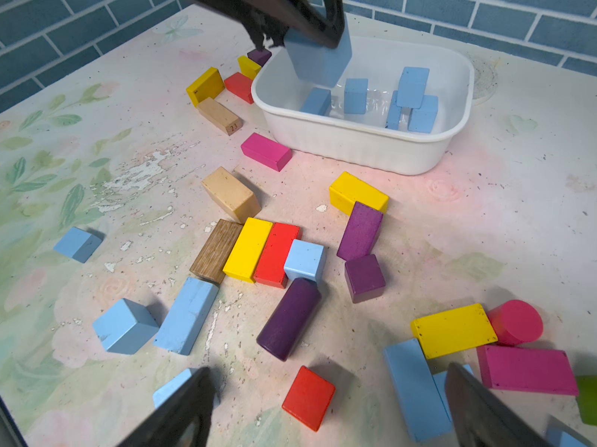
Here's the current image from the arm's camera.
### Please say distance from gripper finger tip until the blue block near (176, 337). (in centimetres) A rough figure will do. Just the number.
18

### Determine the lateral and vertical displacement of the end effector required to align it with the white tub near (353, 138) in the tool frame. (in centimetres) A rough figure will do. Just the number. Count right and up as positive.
3, 5

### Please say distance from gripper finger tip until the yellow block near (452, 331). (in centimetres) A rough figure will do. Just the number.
15

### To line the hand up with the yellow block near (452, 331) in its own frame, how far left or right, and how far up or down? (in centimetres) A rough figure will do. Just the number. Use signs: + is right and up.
10, -7

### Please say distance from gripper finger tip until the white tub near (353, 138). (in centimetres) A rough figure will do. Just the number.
23

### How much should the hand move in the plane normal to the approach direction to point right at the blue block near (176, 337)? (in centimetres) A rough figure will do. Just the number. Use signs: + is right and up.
-13, -8

